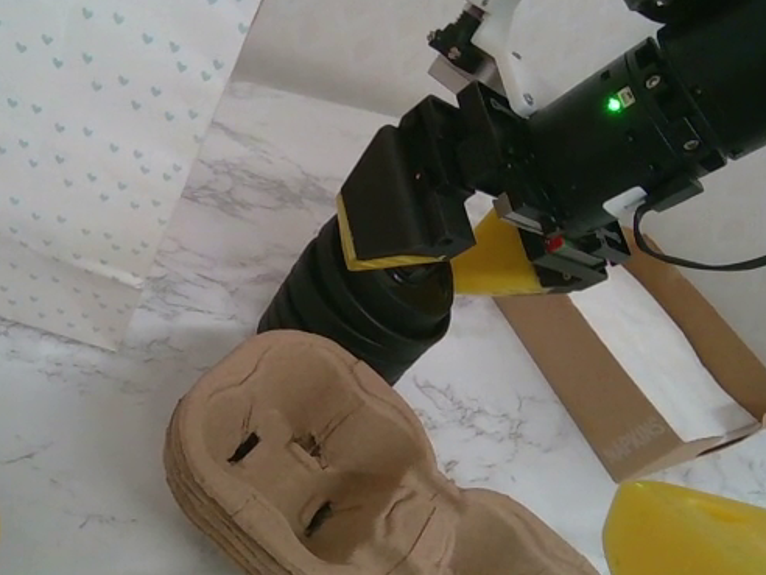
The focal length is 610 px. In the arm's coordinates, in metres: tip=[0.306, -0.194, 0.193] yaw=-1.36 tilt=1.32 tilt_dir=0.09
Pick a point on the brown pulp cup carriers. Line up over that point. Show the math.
Brown pulp cup carriers: pixel (327, 493)
Going straight down, the gripper lands: below the image
Gap right in the image ≈ 0.085 m
Gap up in the image ≈ 0.097 m
Image right, in the arm's axes = (cos(yaw), sin(yaw)) = (cos(-1.36), sin(-1.36)) = (0.209, -0.978)
Image up, in the arm's axes = (-sin(yaw), cos(yaw)) = (0.978, 0.209)
Move = gap right * image right + gap up * image up = 0.085 * (0.209, -0.978) + 0.097 * (0.978, 0.209) = (0.113, -0.063) m
Target = tip + move = (0.306, -0.194) + (0.113, -0.063) = (0.419, -0.257) m
Distance to move = sqrt(0.113^2 + (-0.063)^2) = 0.129 m
Lined up before moving (within 0.02 m)? 0.129 >= 0.02, so no
